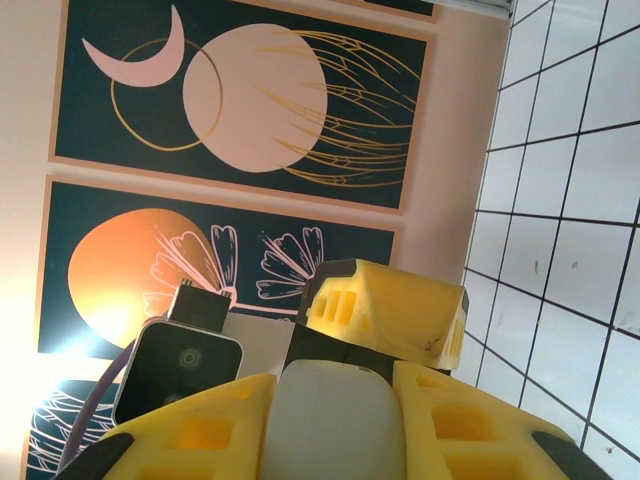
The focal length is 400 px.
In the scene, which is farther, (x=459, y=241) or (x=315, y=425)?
(x=459, y=241)

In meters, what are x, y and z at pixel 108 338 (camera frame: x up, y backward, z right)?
(-0.169, -0.703, -0.379)

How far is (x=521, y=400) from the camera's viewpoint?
494mm

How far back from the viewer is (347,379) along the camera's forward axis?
7.7cm

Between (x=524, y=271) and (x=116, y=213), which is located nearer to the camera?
(x=524, y=271)

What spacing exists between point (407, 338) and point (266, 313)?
651mm

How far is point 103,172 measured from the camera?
2.206ft

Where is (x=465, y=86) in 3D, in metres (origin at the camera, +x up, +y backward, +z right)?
(0.292, -0.726, 0.270)

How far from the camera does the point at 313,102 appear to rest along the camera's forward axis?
0.705 meters

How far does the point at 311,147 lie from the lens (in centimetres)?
71.3

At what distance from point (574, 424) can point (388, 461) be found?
1.484 ft

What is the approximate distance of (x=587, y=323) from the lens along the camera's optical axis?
410 mm

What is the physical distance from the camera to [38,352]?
2.258 feet

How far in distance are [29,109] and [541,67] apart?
2.603ft

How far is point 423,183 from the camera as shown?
2.414 ft

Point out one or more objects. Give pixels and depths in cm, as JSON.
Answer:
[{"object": "case", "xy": [325, 420], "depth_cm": 7.0}]

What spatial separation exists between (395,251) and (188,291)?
0.612 metres

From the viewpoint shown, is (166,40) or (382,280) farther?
(166,40)
